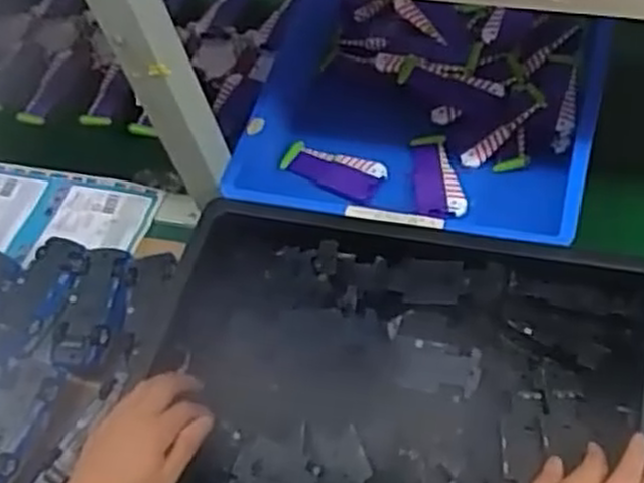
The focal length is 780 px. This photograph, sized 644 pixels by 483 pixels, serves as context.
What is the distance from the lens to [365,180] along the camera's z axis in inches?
34.43

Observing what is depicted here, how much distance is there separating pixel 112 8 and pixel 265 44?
0.390 meters

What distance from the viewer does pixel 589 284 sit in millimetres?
683

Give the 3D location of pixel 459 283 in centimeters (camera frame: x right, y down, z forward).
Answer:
(12.8, 3.9, 71.6)

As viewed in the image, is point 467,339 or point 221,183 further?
point 221,183

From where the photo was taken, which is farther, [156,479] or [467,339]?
[467,339]

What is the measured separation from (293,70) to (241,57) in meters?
0.079

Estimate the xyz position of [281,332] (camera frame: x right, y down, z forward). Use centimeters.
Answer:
(-3.4, 8.0, 69.9)

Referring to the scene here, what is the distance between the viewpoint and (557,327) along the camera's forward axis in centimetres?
68.7

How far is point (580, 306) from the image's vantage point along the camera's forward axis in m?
0.684

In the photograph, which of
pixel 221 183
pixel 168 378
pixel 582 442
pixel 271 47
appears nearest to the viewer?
pixel 582 442

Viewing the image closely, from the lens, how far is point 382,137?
0.912 m

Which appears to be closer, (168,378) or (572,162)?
(168,378)

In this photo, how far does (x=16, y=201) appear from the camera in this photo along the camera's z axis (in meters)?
0.987

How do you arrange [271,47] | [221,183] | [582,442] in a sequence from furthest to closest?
[271,47] > [221,183] > [582,442]

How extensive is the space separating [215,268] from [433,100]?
0.316 metres

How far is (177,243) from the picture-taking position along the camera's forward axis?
89.2cm

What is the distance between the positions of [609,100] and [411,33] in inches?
9.98

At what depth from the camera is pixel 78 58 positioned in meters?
1.082

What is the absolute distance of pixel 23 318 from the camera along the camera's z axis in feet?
2.724

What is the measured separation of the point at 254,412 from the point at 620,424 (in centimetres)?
30.3

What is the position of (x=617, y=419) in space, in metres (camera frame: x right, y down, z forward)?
(0.245, 0.148, 0.622)

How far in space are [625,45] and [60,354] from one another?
701 millimetres
